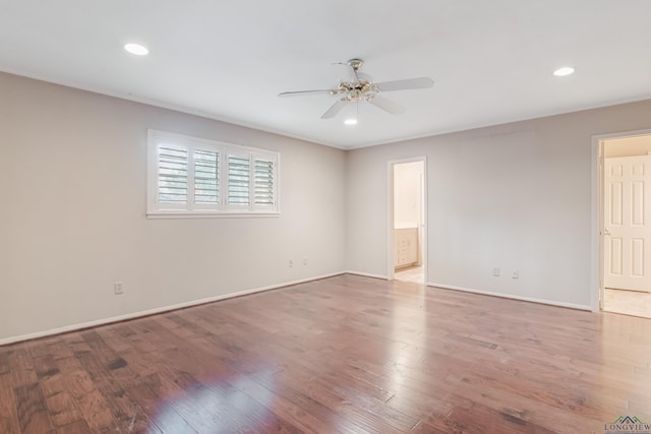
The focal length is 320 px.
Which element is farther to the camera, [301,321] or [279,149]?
[279,149]

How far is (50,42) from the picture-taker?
2.50 metres

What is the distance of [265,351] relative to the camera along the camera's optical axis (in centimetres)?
287

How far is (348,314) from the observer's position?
391cm

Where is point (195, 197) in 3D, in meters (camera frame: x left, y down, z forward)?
(1.71, -0.25, 4.27)

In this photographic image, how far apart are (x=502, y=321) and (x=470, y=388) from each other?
172 centimetres

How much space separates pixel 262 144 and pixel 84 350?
3.40 m

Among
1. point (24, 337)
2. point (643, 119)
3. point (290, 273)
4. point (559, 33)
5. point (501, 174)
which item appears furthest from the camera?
point (290, 273)

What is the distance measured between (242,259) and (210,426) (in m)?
3.08

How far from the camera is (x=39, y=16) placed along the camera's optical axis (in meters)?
2.18

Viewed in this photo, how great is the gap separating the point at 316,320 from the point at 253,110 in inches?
107

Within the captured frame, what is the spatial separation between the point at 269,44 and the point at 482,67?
6.19ft

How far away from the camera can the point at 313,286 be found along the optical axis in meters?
5.47

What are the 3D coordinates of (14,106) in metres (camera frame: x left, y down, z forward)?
(2.89, -1.03, 3.02)

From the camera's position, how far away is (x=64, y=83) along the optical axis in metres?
3.25

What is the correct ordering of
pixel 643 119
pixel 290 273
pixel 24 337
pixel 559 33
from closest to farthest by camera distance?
pixel 559 33, pixel 24 337, pixel 643 119, pixel 290 273

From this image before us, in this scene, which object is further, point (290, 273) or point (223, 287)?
point (290, 273)

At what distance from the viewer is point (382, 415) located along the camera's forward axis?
1.93 meters

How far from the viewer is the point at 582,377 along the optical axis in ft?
7.73

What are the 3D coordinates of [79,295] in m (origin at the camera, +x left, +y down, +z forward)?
(2.56, 0.82, 3.38)

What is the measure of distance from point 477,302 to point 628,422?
259 centimetres

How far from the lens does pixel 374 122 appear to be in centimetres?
467

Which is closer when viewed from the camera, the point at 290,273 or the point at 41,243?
the point at 41,243
